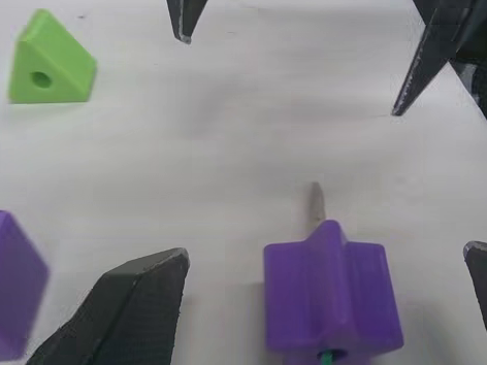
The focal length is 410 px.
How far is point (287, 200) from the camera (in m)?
0.150
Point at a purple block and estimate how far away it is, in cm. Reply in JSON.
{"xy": [329, 306], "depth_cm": 9.2}
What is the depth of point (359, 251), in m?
0.107
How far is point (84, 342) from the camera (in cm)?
6.1
